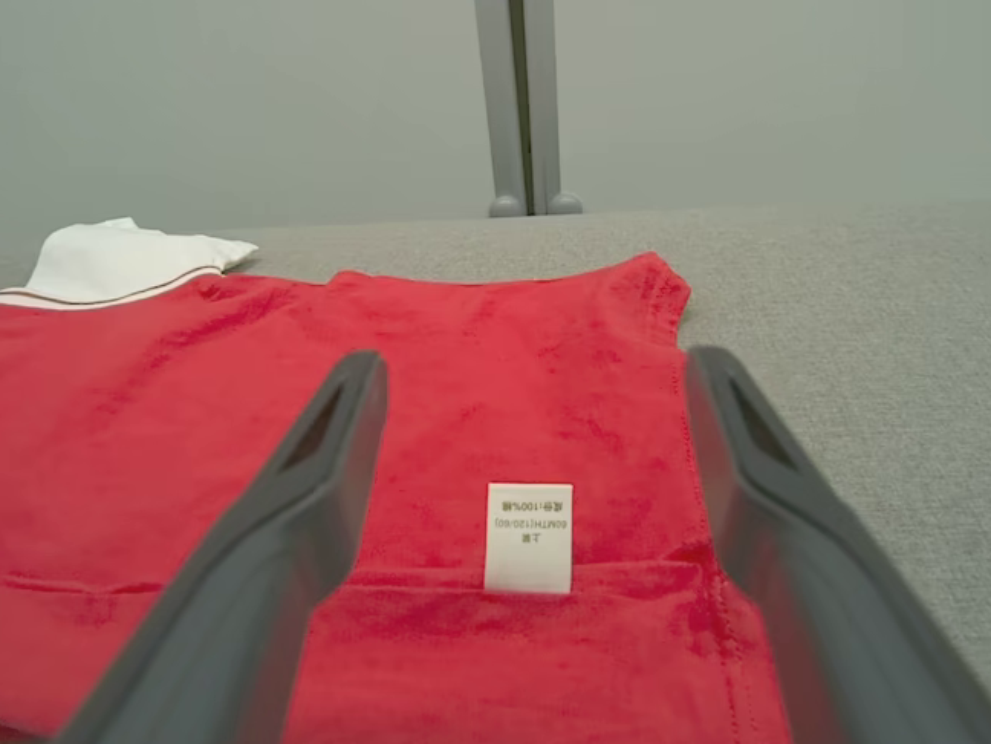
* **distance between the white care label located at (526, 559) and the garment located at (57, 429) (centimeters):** 22
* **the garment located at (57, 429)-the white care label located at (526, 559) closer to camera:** white care label
